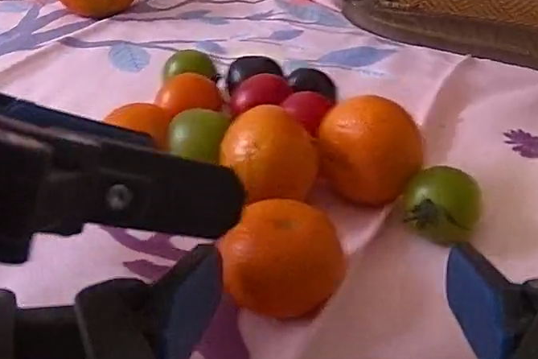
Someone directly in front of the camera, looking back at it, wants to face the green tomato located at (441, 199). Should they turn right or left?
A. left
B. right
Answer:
A. left
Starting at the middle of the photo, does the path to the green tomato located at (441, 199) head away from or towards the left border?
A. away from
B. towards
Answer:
A. away from
